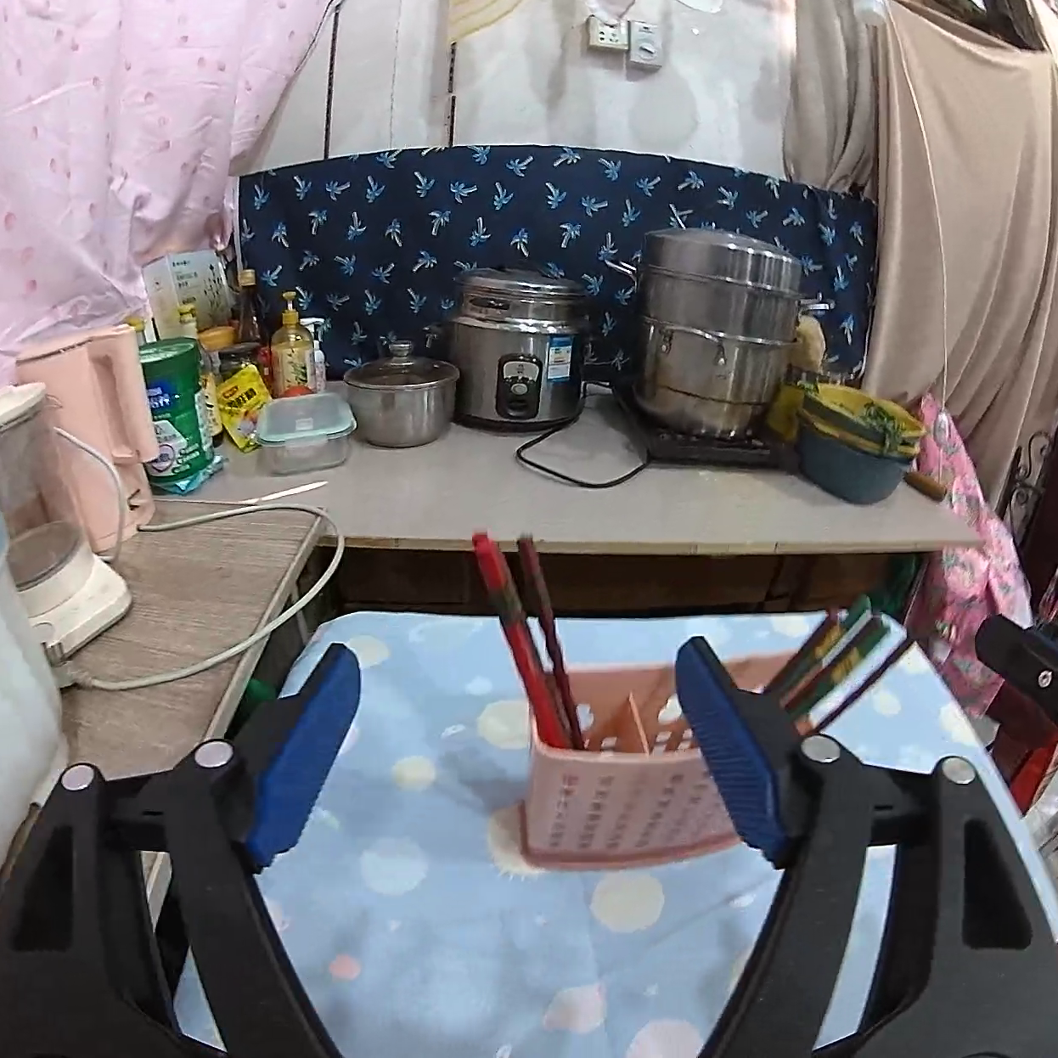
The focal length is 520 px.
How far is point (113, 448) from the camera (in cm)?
45.4
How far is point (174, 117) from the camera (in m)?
0.56
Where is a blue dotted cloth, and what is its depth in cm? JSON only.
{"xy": [446, 914], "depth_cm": 25.7}
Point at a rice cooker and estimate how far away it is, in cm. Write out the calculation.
Pixel: (518, 354)
Opposite edges: (447, 346), (582, 355)
Span in pixels = √((582 - 447)² + (355 - 346)²) = 135 px
Real span ≈ 22.7 cm
Distance from the camera = focal length · real span / span in pixels = 520 · 22.7 / 135 = 87.4 cm
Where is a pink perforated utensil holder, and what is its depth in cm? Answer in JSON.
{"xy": [624, 783], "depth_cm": 23.9}
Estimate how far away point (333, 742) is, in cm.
9.7
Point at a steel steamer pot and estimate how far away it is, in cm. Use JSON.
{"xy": [722, 337], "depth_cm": 69.6}
